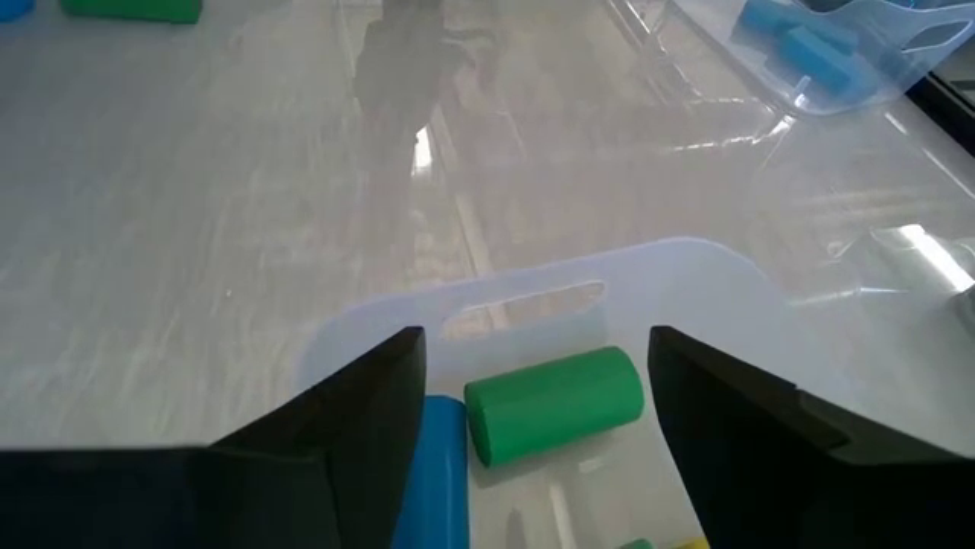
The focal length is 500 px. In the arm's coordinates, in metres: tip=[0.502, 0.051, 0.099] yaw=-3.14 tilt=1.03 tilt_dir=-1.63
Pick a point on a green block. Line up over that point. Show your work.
Green block: at (552, 403)
Going straight down, the gripper lands at: (496, 463)
Gap right in the picture ≈ 0.019 m
Gap up in the picture ≈ 0.018 m
Picture right, in the arm's axes = (cos(yaw), sin(yaw)) = (cos(-3.14), sin(-3.14)) = (-1.000, -0.002)
Picture up, in the arm's axes = (-sin(yaw), cos(yaw)) = (0.002, -1.000)
Move = gap right × picture right + gap up × picture up = 0.019 × (-1.000, -0.002) + 0.018 × (0.002, -1.000) = (-0.019, -0.018) m
Goal = tip + move = (0.502, 0.051) + (-0.019, -0.018) = (0.483, 0.033) m
Length of the move = √((-0.019)² + (-0.018)²) = 0.026 m
Lined up before the move (within 0.02 m)? 0.026 ≥ 0.02, so no
